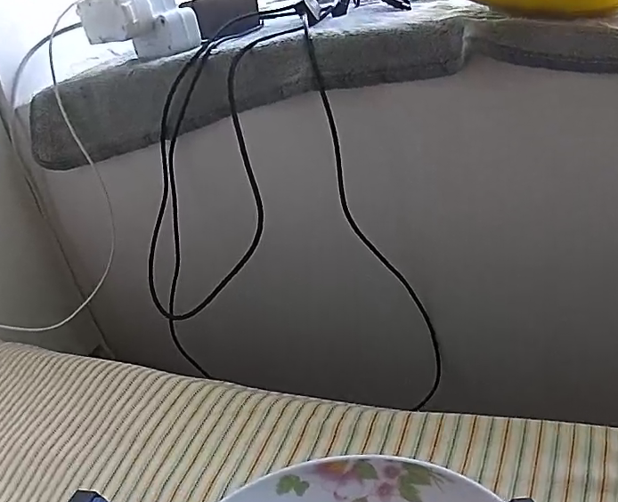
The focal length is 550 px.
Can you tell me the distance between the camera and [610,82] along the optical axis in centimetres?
29.9

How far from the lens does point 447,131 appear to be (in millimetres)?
359

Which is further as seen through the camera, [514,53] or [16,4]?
[16,4]

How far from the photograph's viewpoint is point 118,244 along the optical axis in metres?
0.53

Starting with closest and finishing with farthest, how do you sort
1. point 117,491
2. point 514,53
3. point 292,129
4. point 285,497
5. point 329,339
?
1. point 285,497
2. point 117,491
3. point 514,53
4. point 292,129
5. point 329,339

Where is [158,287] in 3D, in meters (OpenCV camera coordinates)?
(-0.148, 0.034, 0.529)

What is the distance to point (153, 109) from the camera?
439 mm

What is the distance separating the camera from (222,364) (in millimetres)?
563

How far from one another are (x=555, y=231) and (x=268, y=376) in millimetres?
319

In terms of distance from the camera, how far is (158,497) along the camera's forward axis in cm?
28.2

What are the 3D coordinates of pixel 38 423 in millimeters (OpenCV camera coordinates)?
(-200, 120, 354)

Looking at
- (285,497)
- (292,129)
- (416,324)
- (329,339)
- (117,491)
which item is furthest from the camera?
(329,339)

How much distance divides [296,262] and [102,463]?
8.88 inches

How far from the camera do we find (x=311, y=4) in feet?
1.36

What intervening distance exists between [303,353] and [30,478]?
0.909 ft

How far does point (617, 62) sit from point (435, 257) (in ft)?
0.66

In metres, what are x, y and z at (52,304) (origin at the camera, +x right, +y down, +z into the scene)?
(-0.298, 0.053, 0.586)

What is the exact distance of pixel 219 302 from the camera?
51.3cm

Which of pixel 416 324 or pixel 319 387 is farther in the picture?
pixel 319 387

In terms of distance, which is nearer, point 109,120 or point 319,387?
point 109,120

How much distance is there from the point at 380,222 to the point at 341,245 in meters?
0.04

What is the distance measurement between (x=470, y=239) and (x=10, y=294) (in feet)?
1.53

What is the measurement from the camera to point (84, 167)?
0.50 meters
